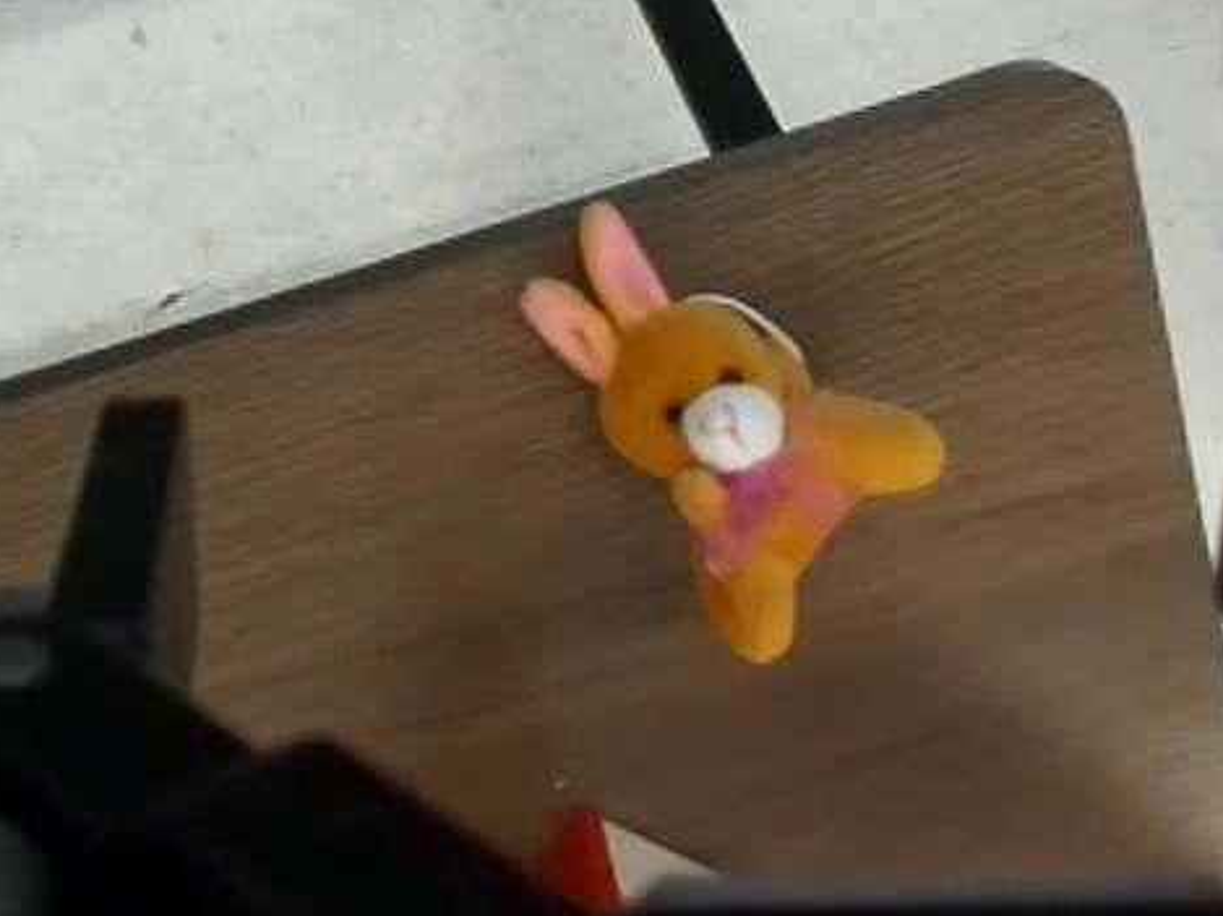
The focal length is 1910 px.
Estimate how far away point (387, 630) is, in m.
0.41
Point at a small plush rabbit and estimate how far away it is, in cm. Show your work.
Position in the image: (773, 452)
Opposite edges: (538, 279), (828, 534)
Apparent span = √((828 - 538)² + (534 - 279)²) = 386 px
Actual span ≈ 7.6 cm
Distance = focal length · actual span / apparent span = 1910 · 7.6 / 386 = 37.6 cm
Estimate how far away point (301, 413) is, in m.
0.40
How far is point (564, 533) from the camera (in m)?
0.41
